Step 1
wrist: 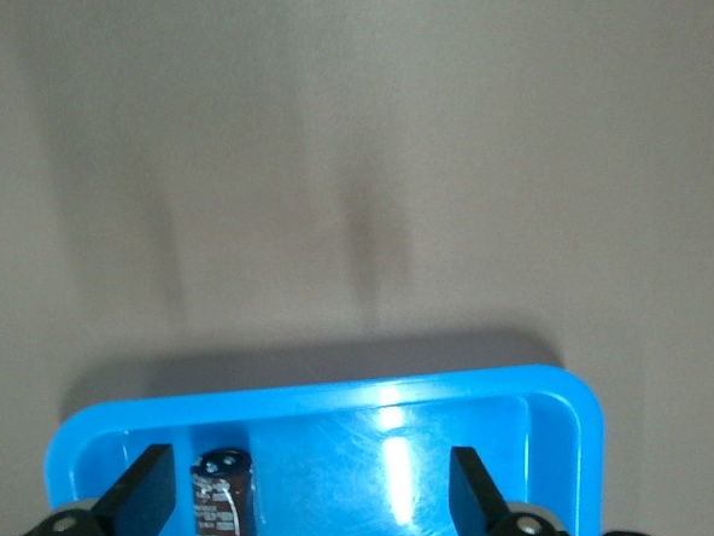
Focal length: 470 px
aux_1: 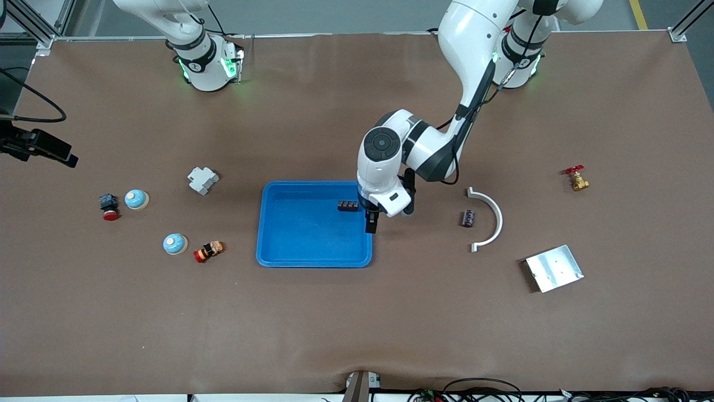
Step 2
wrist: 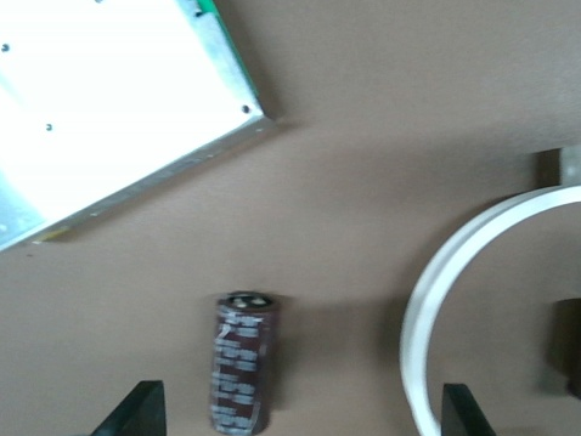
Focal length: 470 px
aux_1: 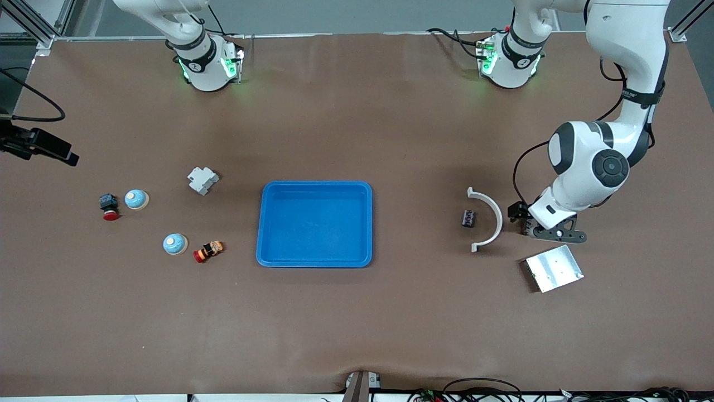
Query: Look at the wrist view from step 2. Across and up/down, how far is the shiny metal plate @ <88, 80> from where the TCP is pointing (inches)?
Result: Needs 3.3 inches to the left and 4.7 inches up to point at the shiny metal plate @ <88, 80>.
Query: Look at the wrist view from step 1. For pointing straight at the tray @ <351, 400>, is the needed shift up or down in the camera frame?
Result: Up, in the image.
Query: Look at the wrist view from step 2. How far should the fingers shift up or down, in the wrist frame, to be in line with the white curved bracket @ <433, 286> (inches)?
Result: Roughly 1.3 inches up.
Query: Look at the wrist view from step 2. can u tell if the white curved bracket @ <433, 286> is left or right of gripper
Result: Confirmed: right.
